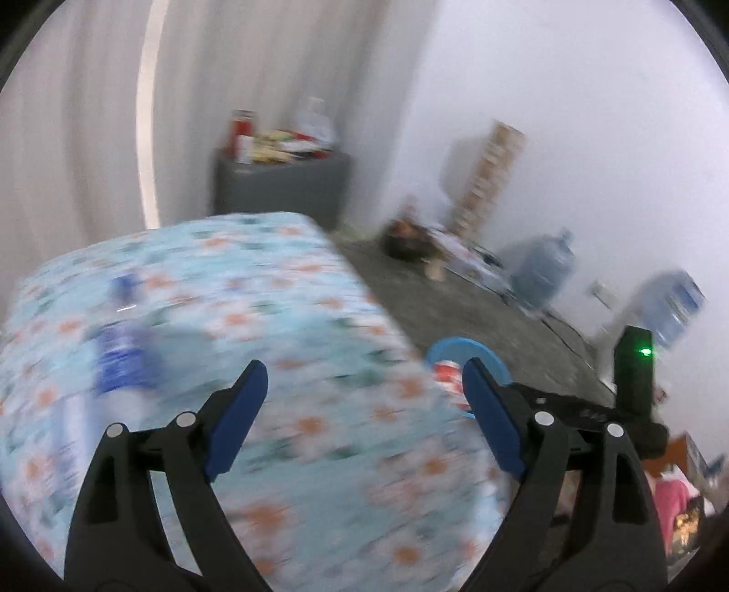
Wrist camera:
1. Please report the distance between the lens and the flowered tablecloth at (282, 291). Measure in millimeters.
364 mm
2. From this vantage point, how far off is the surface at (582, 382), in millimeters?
1037 mm
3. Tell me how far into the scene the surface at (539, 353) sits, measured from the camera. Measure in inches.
44.3 in
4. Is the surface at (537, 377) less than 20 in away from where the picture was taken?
no
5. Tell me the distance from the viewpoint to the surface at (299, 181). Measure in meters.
1.039 m
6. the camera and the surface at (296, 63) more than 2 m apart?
no
